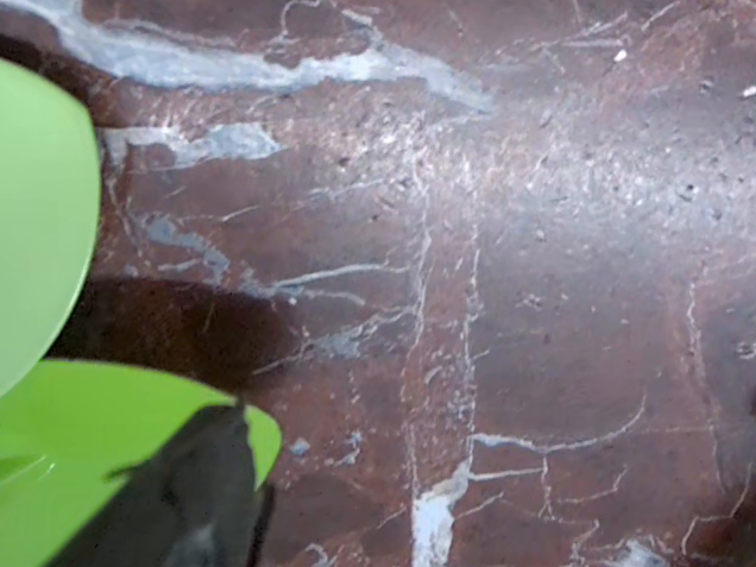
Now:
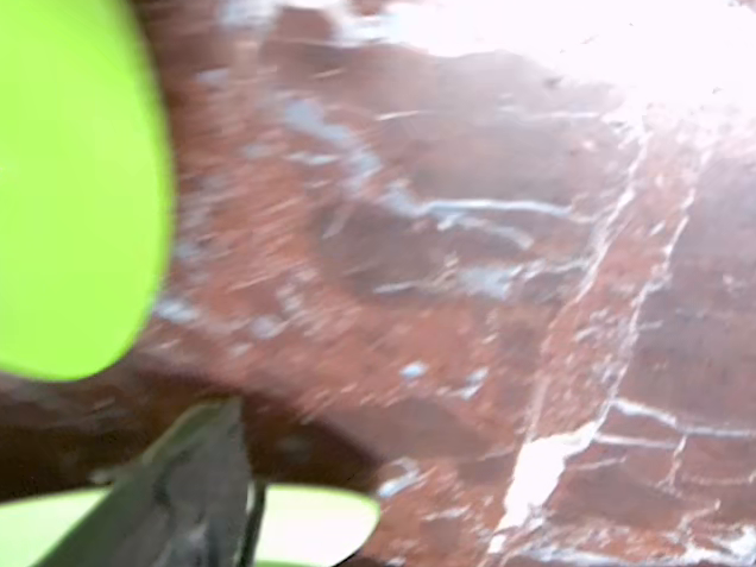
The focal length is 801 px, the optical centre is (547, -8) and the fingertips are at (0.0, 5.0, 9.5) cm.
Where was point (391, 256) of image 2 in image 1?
[257, 340]
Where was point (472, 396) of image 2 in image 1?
[356, 461]
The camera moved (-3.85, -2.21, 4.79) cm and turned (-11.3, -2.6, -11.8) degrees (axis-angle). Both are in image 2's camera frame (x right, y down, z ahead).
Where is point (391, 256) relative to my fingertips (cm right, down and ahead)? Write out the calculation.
In image 1: (257, 340)
Lens distortion: small
With the camera's turn undone = (257, 340) rotated by (11.3, 2.6, 11.8) degrees = (267, 105)
Disparity in y = 105 - 256 = -151 px
Pixels from centre = 105 - (-8) = 113 px
Depth = (focal length * move down - pixels from centre * move ahead) / disparity = (801 * (-2.21) - 113 * 4.79) / (-151) = (-1770.21 - 541.27) / (-151) = -2311.48 / (-151) = 15.3 cm
Right of the camera ≈ -3.0 cm
Down from the camera ≈ 4.7 cm
From the fingertips = (right, down, depth) - fingertips = (-3.0, 4.7, 15.3) - (0.0, 5.0, 9.5) = (-3.0, -0.3, 5.8) cm
Would the fingertips close on that exact spot? no
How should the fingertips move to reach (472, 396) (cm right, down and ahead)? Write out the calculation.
In image 1: (356, 461)
Lens distortion: small
With the camera's turn undone = (356, 461) rotated by (11.3, 2.6, 11.8) degrees = (340, 226)
Disparity in y = 226 - 396 = -170 px
Pixels from centre = 226 - (-8) = 234 px
Depth = (focal length * move down - pixels from centre * move ahead) / disparity = (801 * (-2.21) - 234 * 4.79) / (-170) = (-1770.21 - 1120.86) / (-170) = -2891.07 / (-170) = 17.0 cm
Right of the camera ≈ -1.6 cm
Down from the camera ≈ 8.0 cm
From the fingertips = (right, down, depth) - fingertips = (-1.6, 8.0, 17.0) - (0.0, 5.0, 9.5) = (-1.6, 3.0, 7.5) cm
Would the fingertips close on that exact spot? no
